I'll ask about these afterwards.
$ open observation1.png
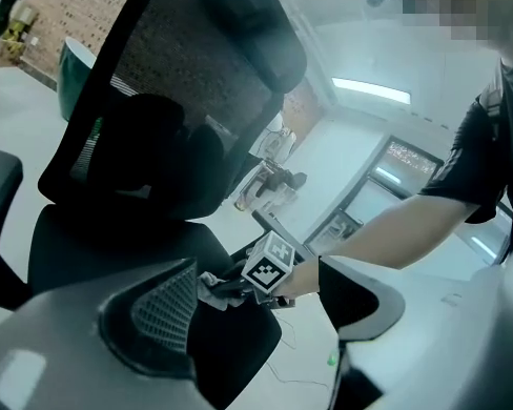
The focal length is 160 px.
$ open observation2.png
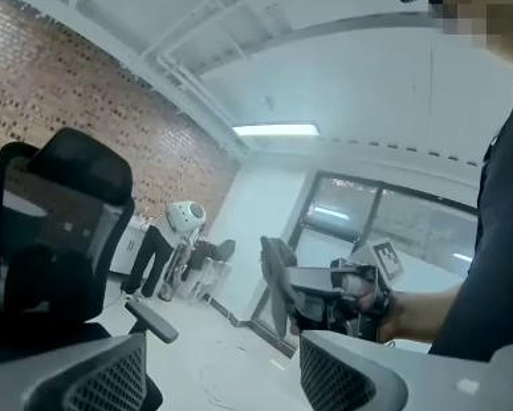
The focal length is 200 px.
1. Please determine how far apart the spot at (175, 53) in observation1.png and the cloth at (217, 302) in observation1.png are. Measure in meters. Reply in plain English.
Approximately 0.53 meters.
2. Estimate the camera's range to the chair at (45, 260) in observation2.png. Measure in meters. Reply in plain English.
I'd estimate 0.41 meters.
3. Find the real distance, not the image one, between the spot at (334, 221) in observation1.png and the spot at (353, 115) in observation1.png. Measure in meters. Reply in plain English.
Around 2.08 meters, point to point.
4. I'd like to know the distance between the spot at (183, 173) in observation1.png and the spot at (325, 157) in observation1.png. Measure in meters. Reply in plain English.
Roughly 2.79 meters in a straight line.
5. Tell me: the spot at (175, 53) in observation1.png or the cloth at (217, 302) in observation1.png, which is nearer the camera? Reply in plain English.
The closer one is the spot at (175, 53) in observation1.png.
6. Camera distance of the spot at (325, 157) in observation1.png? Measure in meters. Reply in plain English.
It's about 2.64 meters away.
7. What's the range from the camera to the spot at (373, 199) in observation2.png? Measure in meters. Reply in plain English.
I'd estimate 2.67 meters.
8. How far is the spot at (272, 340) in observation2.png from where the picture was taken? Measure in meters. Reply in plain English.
Depth: 2.36 meters.
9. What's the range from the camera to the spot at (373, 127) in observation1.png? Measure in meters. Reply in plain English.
Estimated at 2.17 meters.
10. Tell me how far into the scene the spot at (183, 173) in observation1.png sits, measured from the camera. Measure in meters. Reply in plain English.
Depth: 0.39 meters.
